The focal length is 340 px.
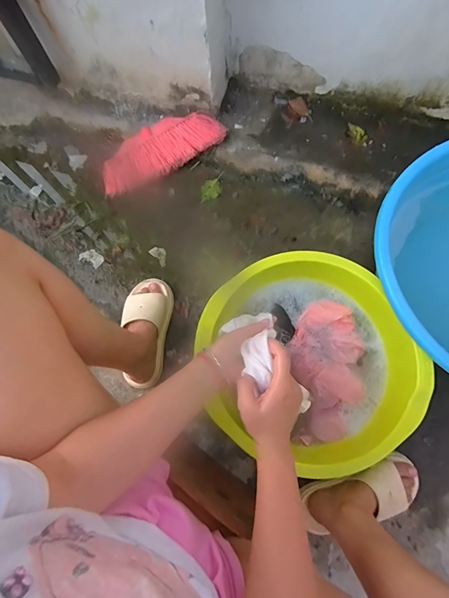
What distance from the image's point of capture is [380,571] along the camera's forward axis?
1.492ft

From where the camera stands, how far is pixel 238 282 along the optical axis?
63.3cm

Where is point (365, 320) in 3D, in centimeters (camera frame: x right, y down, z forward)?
(28.6, 4.4, 68.2)

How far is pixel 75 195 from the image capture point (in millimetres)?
887

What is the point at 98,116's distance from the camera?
3.064ft

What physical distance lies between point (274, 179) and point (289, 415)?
2.129 feet

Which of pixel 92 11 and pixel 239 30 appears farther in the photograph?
pixel 239 30

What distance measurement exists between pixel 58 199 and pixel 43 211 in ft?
0.169

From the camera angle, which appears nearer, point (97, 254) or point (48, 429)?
point (48, 429)

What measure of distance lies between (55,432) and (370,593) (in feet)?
1.513

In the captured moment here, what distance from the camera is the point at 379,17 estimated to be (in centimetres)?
70.4

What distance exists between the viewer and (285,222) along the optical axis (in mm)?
852

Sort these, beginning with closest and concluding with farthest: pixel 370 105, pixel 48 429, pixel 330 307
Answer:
1. pixel 48 429
2. pixel 330 307
3. pixel 370 105

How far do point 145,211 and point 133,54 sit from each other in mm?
349

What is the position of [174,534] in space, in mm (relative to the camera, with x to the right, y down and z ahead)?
(-56, 262, 373)

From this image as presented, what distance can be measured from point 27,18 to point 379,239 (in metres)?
0.894

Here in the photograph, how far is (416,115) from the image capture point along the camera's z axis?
860 mm

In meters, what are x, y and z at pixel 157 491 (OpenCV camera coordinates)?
(-0.082, 0.234, 0.409)

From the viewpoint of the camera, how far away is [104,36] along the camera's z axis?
2.444 ft

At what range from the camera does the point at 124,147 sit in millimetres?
869

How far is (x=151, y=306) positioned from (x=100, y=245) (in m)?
0.247

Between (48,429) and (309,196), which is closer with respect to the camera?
(48,429)

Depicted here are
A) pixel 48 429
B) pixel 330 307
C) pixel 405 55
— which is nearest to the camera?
pixel 48 429
